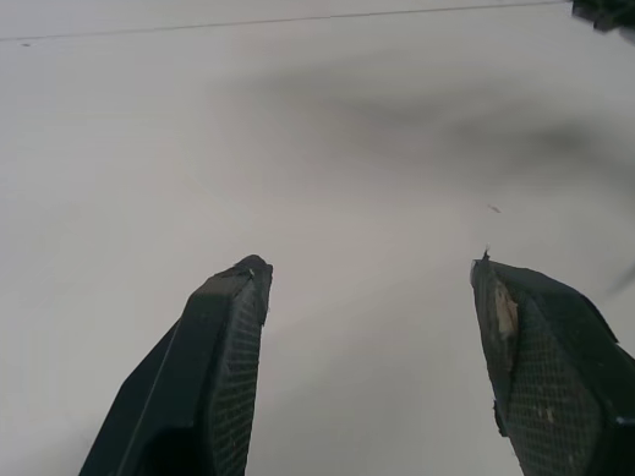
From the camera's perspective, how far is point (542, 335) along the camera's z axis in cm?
7.1

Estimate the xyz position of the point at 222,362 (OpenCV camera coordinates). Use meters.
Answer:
(-0.013, 0.018, 0.068)

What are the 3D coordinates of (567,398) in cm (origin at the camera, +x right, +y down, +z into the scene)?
(3.4, 2.2, 6.4)

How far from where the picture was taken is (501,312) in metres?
0.082

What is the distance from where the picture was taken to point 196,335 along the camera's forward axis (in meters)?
0.070

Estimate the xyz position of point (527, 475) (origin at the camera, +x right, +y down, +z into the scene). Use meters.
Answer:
(0.034, 0.039, 0.077)

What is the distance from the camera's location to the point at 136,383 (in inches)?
2.61

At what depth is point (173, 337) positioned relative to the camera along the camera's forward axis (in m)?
0.071

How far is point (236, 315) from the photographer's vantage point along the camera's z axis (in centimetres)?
7.7

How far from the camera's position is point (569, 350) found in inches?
2.55

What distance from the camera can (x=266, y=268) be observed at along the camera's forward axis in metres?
0.104

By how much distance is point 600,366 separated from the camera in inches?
2.45
